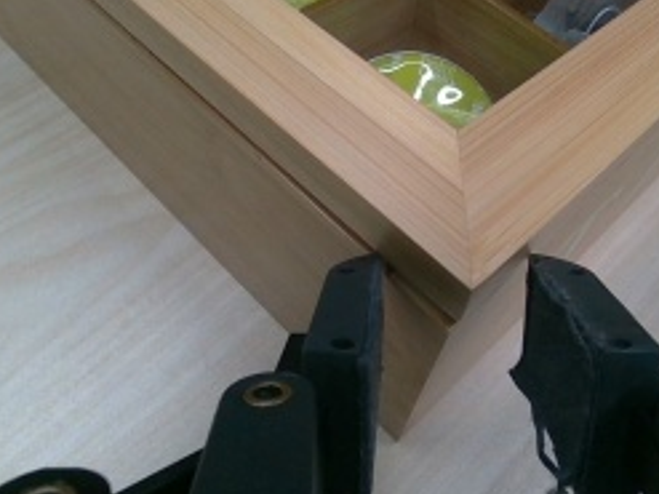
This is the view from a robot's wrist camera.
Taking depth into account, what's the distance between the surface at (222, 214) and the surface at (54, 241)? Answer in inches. Looks like 2.7 in.
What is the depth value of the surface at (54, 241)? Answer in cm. I'd say 19.6 cm.
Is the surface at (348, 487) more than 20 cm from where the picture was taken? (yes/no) no
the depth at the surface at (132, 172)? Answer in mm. About 211 mm.
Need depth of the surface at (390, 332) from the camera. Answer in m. Estimated at 0.104 m.
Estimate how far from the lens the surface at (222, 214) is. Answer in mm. Its depth is about 161 mm.
